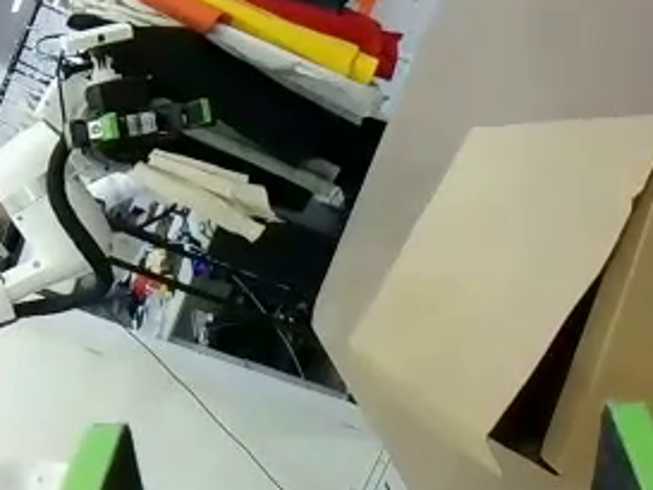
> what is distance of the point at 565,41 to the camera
27.7 inches
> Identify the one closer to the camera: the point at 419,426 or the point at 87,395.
the point at 419,426
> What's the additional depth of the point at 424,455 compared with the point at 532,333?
11.3 inches
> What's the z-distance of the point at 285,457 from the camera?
83.9 inches
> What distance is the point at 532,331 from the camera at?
16.5 inches
